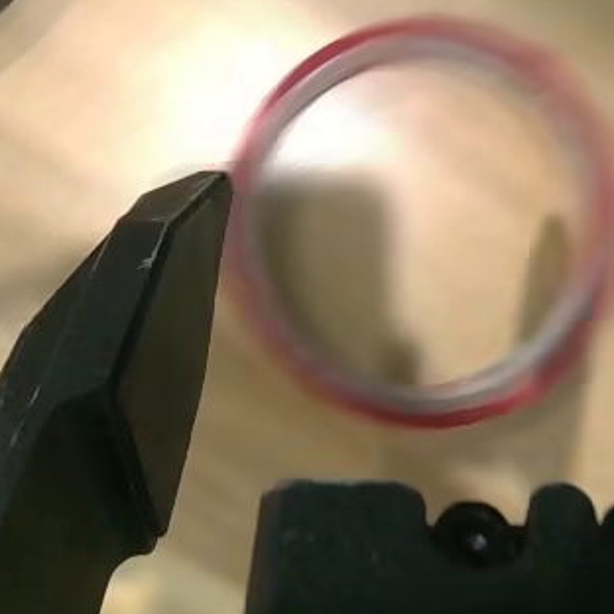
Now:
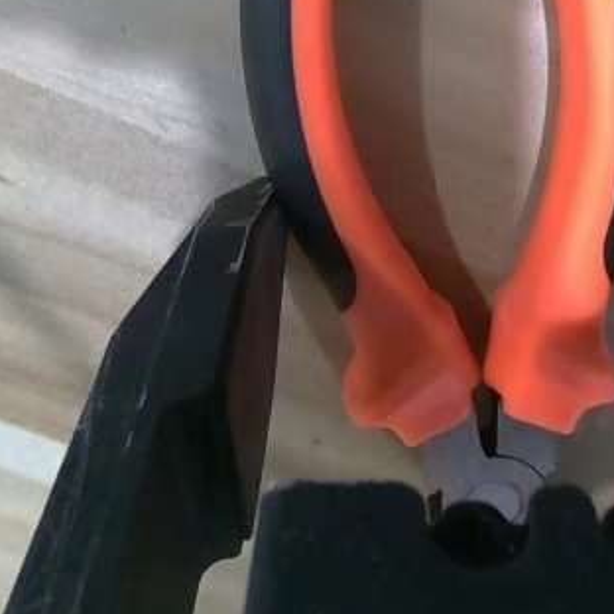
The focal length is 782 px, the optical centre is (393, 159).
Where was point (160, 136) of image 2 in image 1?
out of view
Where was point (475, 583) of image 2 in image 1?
on the gripper
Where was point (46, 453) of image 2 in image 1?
out of view
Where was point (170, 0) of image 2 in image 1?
out of view
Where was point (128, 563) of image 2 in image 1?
on the gripper
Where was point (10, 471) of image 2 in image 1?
out of view
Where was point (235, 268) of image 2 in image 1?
on the gripper
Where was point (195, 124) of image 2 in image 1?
out of view
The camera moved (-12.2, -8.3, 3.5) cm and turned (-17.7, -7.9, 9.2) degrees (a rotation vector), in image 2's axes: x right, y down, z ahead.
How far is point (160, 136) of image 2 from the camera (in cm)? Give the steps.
Same point in image 1: out of view, so can't triangulate
Depth: about 12.1 cm
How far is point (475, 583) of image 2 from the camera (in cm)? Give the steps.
Same point in image 1: it moves with the camera, so can't triangulate
Depth: about 5.6 cm
